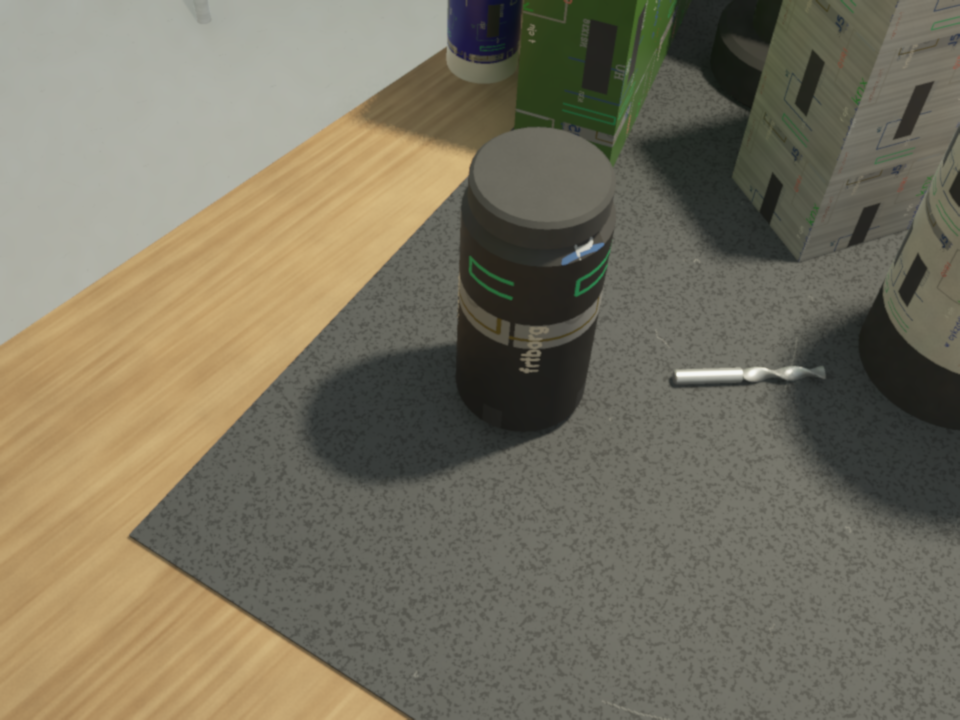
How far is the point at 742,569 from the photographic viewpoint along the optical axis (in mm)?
489

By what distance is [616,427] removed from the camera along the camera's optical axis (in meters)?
0.53

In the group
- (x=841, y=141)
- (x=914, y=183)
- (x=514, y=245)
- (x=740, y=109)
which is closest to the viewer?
(x=514, y=245)

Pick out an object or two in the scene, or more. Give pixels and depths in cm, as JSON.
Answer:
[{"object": "jar", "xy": [531, 275], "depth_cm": 43.6}]

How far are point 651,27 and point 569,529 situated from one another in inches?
11.50

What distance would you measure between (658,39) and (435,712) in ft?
1.36

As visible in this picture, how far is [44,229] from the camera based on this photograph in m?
1.74

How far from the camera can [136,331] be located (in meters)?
0.56

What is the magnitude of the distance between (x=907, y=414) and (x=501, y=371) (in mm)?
209

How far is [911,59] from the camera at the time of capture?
1.670ft

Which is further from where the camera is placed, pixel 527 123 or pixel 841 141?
pixel 527 123

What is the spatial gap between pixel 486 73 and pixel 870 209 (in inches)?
9.70

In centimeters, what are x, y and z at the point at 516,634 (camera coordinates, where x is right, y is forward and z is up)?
(1.5, 46.6, -11.6)

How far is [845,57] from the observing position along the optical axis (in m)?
0.52

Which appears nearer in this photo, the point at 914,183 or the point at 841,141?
the point at 841,141

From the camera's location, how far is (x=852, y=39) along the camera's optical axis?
51.1cm

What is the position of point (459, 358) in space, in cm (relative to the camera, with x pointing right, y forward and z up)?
(-1.0, 51.5, 0.1)

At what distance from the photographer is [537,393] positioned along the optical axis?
49.9 cm
